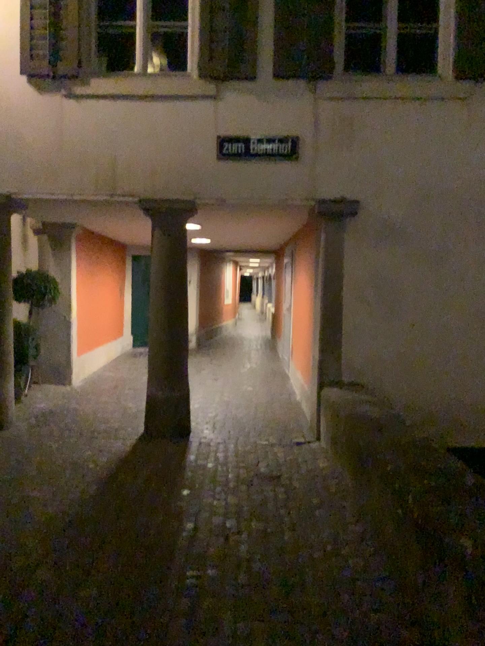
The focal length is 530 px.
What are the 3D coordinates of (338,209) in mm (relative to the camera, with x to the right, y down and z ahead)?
(894, -982, 4914)

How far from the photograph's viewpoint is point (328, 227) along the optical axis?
4922 millimetres

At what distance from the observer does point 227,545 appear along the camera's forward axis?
10.3ft

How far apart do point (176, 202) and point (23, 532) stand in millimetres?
3015

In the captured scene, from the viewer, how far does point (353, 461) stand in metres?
3.52

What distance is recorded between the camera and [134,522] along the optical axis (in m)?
3.37

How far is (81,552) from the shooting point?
118 inches

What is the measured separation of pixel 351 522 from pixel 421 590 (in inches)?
38.9

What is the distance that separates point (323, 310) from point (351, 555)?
2.39 metres

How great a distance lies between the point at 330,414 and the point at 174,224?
2234 mm

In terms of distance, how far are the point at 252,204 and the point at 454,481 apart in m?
3.19

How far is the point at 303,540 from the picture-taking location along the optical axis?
3234 millimetres

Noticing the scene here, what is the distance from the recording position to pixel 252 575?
2.82 m

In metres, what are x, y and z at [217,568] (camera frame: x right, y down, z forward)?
(-0.13, 1.36, 2.88)

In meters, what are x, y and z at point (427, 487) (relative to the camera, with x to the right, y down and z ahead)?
(0.91, 0.84, 2.61)

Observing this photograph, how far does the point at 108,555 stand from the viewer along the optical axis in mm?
2961

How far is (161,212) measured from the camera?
16.2 feet
